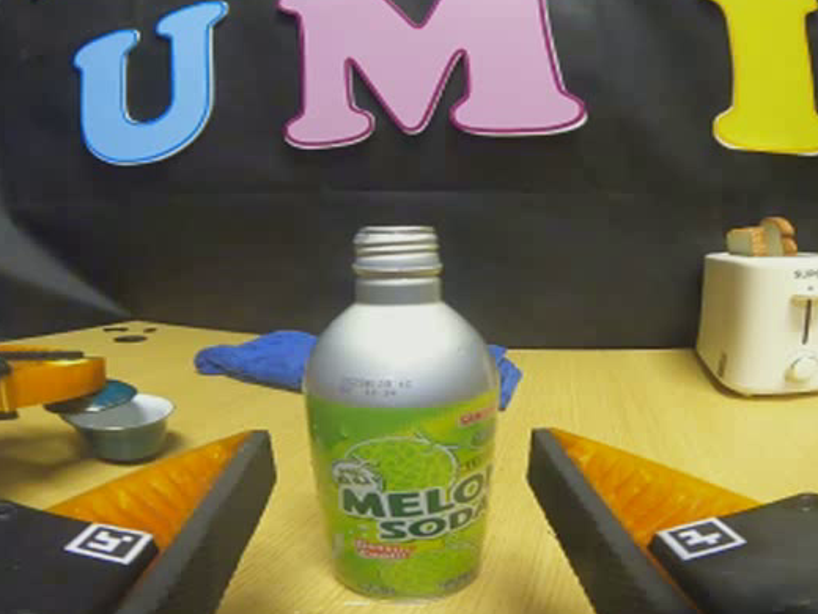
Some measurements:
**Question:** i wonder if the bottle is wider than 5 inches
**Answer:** Nope.

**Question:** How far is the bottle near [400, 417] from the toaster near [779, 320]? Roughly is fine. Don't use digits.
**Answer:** Thirteen inches.

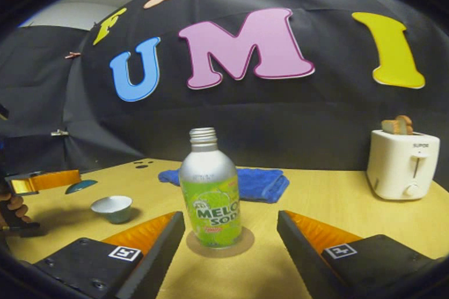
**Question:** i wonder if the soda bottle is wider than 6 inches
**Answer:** Nope.

